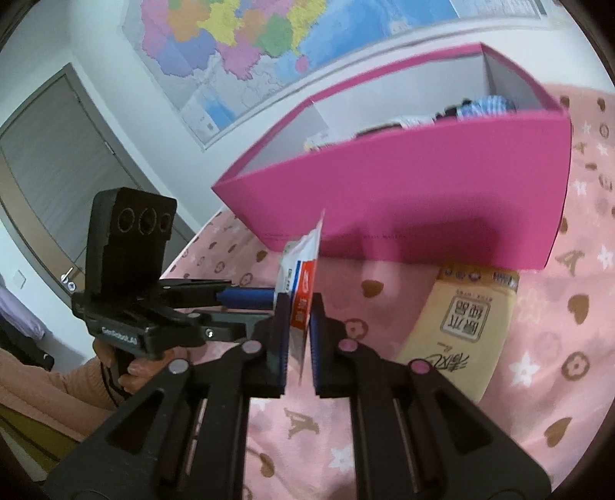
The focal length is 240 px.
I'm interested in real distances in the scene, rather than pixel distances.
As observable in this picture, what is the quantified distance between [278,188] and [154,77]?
774 mm

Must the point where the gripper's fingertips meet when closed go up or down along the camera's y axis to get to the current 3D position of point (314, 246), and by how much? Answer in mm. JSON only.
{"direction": "up", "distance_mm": 34}

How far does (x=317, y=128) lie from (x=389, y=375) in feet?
1.21

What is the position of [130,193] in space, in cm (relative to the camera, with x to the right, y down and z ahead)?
(-12.1, -3.4, 13.6)

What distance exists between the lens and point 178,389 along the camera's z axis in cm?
5.3

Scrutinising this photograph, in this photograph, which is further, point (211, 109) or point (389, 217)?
point (211, 109)

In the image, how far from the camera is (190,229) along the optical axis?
1420 millimetres

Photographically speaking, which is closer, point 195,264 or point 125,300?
point 125,300

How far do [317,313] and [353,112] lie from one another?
0.33 metres

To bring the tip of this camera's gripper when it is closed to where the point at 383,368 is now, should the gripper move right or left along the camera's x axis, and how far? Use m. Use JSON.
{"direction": "right", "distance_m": 0.026}

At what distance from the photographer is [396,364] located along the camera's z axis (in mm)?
68

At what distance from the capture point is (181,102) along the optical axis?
576mm

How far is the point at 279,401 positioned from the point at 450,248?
6.06 inches

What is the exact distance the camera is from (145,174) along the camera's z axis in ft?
3.88

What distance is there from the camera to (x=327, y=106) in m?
0.34

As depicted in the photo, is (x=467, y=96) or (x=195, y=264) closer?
(x=467, y=96)

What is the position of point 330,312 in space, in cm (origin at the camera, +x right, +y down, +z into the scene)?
(2.4, 5.5, 17.5)

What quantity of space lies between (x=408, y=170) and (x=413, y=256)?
74mm

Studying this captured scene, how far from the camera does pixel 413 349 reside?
3.88 inches

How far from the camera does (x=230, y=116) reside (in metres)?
0.53

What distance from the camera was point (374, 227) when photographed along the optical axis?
0.15m

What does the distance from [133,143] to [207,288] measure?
142.8cm

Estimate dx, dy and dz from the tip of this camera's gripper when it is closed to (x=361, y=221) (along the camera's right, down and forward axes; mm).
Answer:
(41, -49, 28)

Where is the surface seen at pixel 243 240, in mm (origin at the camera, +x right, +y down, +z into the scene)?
(-84, -1, 351)

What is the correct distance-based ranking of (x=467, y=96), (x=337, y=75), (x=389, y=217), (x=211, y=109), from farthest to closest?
(x=211, y=109) → (x=337, y=75) → (x=467, y=96) → (x=389, y=217)

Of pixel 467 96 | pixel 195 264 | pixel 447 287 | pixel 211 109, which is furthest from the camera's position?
pixel 211 109

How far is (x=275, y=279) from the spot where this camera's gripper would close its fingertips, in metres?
0.12
